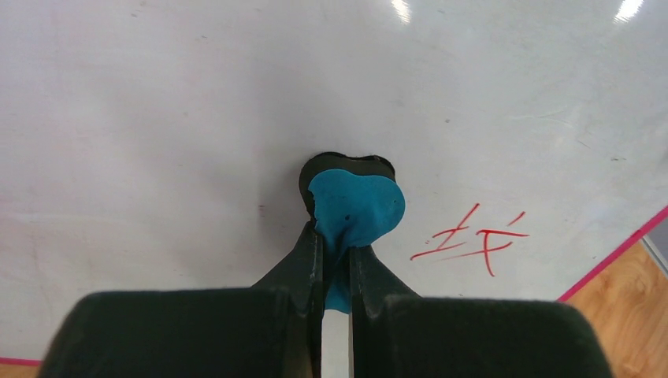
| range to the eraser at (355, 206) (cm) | 12 |
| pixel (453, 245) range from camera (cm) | 17 |
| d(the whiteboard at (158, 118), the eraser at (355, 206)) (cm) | 7 |
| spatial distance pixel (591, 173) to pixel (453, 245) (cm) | 7 |
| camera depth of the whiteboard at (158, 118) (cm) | 12 |
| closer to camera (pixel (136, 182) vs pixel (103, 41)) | pixel (103, 41) |
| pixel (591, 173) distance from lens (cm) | 15 |
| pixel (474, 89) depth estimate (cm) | 12 |
